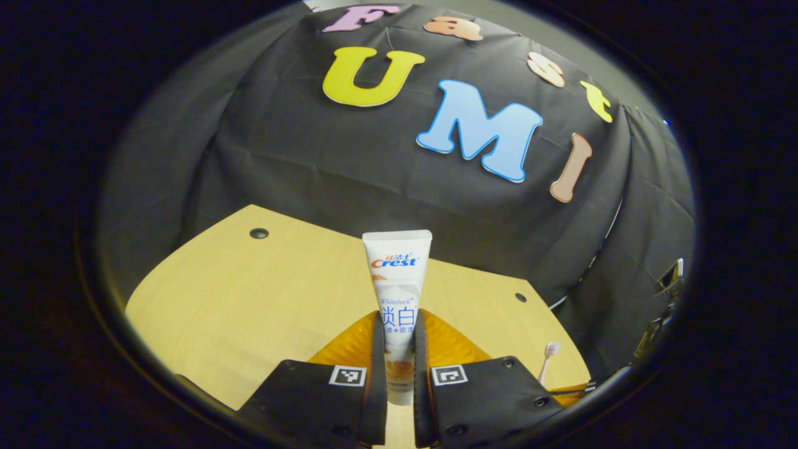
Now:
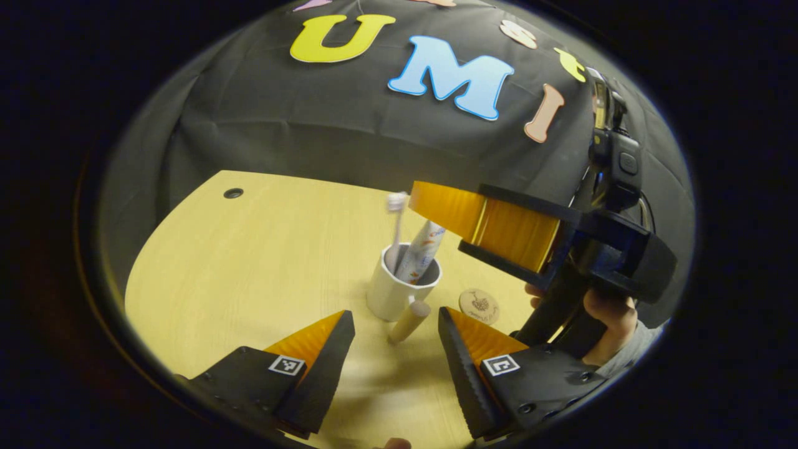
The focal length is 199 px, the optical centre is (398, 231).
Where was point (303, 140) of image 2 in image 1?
[332, 192]
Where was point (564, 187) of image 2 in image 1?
[586, 247]
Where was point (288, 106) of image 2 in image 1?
[320, 155]
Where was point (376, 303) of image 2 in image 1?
hidden
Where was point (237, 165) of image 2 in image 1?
[266, 203]
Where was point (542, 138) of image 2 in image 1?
[568, 198]
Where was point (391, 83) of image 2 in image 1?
[420, 138]
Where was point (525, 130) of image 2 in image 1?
[551, 191]
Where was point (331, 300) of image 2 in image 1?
hidden
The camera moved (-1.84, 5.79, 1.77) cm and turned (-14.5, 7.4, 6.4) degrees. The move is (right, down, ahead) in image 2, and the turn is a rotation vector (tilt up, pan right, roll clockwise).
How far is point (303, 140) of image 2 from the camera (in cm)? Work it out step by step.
Match in image 1: (332, 192)
Lens distortion: too large to triangulate
Estimated depth ≈ 49.9 cm
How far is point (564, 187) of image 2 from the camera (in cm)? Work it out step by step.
Match in image 1: (586, 247)
Lens distortion: too large to triangulate
Estimated depth ≈ 57.3 cm
